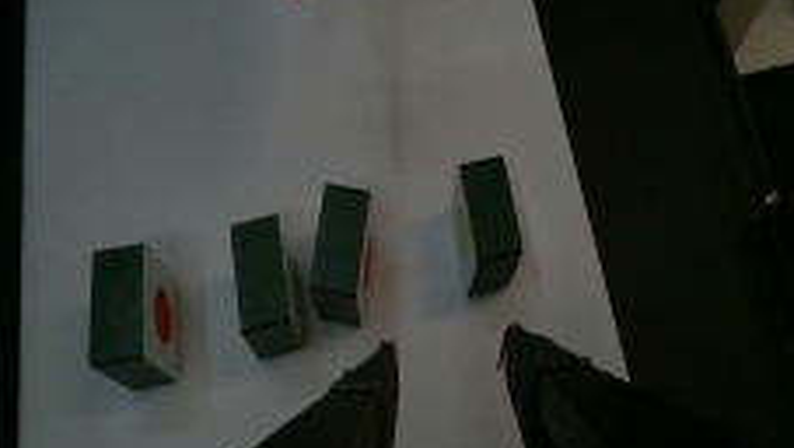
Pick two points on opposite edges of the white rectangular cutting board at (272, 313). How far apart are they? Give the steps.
True size ≈ 24.6 cm
Edge pixels: (22, 313), (610, 313)
Size in pixels = 610 - 22 = 588 px
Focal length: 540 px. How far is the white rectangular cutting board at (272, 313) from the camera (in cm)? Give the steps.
Distance from the camera = focal length · true size / size in pixels = 540 · 24.6 / 588 = 22.6 cm
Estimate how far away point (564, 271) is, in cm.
23.6
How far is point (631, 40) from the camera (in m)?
0.273
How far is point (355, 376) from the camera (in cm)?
11.4
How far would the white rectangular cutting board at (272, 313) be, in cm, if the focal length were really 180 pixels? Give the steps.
Distance from the camera = focal length · true size / size in pixels = 180 · 24.6 / 588 = 7.5 cm
